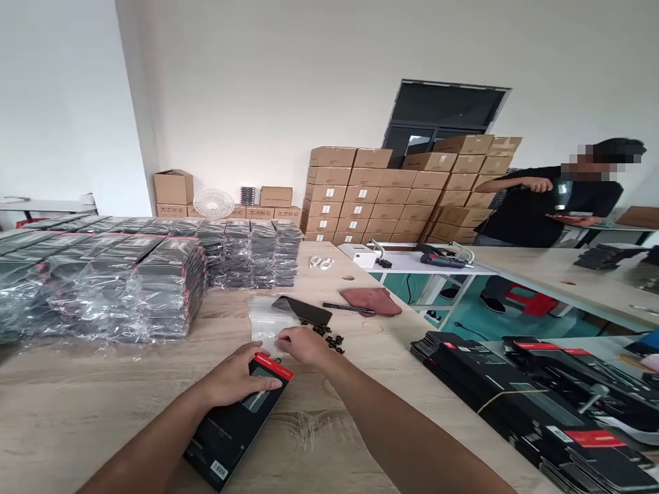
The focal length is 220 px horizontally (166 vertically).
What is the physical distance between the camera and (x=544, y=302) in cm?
260.2

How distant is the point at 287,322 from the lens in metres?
0.572

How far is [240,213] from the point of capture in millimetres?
2184

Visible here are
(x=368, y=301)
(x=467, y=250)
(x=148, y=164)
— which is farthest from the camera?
(x=148, y=164)

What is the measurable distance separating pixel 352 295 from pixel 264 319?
0.322 metres

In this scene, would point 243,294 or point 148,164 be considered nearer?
point 243,294

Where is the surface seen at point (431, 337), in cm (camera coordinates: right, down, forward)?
(19.9, 25.4, 55.4)

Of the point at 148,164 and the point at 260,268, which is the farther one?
the point at 148,164

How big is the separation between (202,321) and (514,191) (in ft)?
6.798

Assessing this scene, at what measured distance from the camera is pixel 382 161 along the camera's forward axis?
94.99 inches

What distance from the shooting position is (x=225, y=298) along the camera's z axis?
2.043ft

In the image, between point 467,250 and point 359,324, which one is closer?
point 359,324

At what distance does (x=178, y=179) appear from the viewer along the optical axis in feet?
6.179

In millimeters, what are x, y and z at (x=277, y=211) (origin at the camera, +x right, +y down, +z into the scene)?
(-588, -526, 2408)

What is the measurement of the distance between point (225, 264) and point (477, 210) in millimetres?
2939

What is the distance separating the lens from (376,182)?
2507mm

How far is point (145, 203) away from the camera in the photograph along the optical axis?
1753 mm

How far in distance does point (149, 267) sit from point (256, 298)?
37.4 centimetres

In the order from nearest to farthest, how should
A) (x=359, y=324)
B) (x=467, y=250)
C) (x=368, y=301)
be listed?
(x=359, y=324) < (x=368, y=301) < (x=467, y=250)

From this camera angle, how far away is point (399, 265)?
48.64 inches

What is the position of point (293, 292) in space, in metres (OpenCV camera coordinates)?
(-0.119, 0.198, 0.718)

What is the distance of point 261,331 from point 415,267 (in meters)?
0.953

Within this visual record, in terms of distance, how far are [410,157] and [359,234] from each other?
134.6 cm
